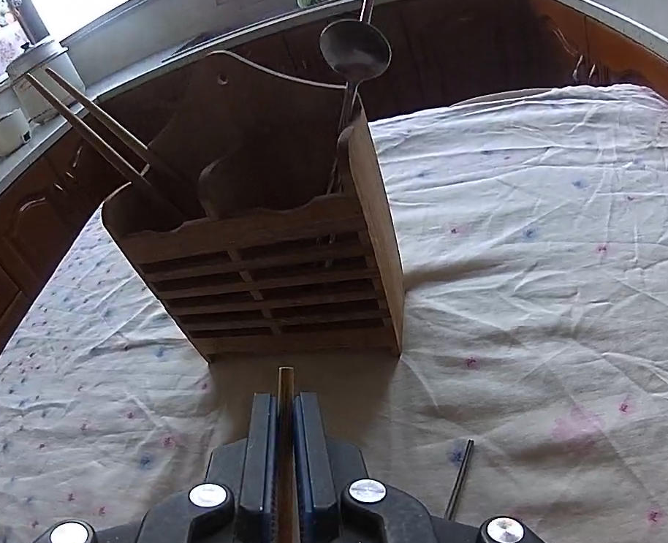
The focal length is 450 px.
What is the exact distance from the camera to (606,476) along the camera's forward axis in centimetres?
17.5

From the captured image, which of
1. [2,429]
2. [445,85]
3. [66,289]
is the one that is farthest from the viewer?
[445,85]

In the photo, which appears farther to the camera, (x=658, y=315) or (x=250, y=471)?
(x=658, y=315)

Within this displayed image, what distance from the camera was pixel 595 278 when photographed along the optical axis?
26.4 centimetres

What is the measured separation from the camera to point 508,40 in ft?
3.68

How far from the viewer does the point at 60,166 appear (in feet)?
3.88

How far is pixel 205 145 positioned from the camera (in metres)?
0.26

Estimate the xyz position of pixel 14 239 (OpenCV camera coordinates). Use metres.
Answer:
(-0.858, -0.097, 0.995)

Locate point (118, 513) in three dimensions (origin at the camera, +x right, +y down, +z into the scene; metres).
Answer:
(-0.131, 0.151, 0.227)

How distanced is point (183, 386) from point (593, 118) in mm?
466

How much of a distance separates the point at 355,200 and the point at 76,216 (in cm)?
132.3

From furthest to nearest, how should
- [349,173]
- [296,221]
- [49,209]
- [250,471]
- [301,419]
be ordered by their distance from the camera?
[49,209] > [296,221] > [349,173] > [301,419] > [250,471]

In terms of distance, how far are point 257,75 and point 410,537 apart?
0.23m

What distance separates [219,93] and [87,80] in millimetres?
2189

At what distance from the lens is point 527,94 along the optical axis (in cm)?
46.8

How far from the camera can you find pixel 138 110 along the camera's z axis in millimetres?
1389

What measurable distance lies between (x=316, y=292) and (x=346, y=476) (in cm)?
16.3

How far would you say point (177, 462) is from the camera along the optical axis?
24.9 cm

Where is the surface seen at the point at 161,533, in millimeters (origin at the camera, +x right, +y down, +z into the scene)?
(-28, 44, 62)

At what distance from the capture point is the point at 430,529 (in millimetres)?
68

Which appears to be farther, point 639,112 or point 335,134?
point 639,112

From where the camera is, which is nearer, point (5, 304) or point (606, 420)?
point (606, 420)

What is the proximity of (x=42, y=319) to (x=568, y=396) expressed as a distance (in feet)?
1.63
